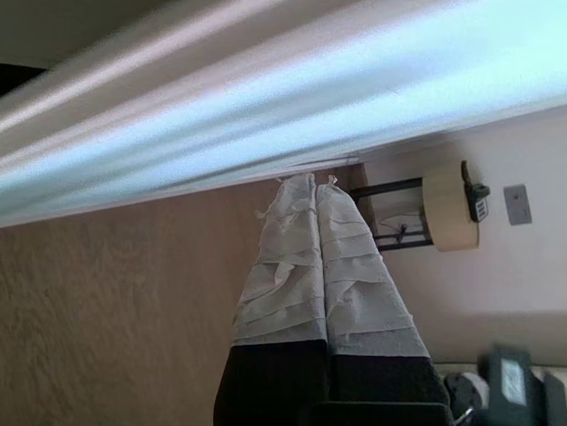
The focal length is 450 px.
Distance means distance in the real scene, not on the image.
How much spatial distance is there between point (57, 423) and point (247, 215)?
35.27 inches

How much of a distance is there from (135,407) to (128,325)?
19.0cm

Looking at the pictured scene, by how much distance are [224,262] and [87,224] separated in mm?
519

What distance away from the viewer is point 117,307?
3.417 ft

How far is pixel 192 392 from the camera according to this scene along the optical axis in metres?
1.208

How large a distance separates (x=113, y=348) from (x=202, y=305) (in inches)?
13.19

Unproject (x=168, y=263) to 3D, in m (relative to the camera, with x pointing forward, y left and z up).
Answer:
(1.210, 0.314, -0.136)

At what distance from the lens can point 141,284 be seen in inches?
43.91

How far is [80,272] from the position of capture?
96.9 centimetres

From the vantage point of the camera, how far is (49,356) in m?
0.878

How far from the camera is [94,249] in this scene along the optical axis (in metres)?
1.011

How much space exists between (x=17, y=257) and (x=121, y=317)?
28.4cm

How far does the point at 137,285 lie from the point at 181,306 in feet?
0.536

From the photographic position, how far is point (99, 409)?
95.5cm

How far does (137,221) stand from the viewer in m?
1.139

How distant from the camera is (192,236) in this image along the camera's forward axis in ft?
4.327

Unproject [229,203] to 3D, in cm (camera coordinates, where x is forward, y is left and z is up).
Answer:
(151.2, 18.4, 3.3)

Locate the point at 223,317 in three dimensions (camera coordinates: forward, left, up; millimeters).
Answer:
(1378, 187, -322)
